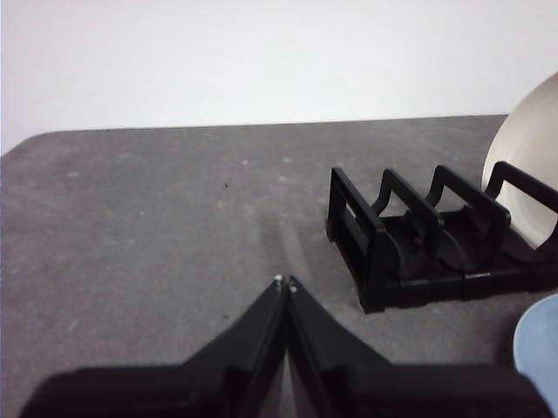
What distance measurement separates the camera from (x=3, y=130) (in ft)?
2.351

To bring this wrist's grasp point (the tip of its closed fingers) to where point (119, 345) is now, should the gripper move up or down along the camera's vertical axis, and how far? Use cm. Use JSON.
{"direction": "down", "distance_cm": 7.0}

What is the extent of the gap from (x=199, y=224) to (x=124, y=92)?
1.360 ft

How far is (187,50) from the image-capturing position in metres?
0.702

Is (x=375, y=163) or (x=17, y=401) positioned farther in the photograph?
(x=375, y=163)

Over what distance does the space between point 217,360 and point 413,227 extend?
1.153 feet

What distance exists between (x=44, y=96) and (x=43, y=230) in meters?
0.397

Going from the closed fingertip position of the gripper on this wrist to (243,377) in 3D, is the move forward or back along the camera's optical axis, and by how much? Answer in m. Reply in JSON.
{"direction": "back", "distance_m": 0.065}

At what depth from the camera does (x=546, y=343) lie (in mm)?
275

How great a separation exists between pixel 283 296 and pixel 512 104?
0.889 metres

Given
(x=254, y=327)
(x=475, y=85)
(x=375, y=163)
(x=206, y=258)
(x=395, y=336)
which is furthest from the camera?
(x=475, y=85)

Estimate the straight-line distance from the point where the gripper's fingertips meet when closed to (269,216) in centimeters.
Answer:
31.9

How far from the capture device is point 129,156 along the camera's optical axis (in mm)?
616

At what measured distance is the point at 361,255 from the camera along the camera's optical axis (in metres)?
0.328

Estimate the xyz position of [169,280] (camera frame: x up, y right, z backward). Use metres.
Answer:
(-0.063, -0.101, -0.347)

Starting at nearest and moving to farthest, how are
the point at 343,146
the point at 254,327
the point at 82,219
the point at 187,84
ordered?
the point at 254,327 → the point at 82,219 → the point at 343,146 → the point at 187,84

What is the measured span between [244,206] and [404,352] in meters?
0.253

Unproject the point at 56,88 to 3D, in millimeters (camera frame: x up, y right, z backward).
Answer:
(213, -403, -699)

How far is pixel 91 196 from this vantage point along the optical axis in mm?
491

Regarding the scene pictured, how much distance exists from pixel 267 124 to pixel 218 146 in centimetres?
14.6

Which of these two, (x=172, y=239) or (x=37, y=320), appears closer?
(x=37, y=320)

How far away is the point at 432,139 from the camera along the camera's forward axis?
0.686m

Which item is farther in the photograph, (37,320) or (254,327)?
(37,320)

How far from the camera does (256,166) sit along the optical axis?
580 mm

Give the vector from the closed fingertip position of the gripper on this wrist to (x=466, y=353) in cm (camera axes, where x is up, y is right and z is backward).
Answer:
(-7.5, 12.7, -14.7)

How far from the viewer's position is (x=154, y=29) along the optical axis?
681mm

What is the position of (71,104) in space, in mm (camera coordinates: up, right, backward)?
(190, -384, -715)
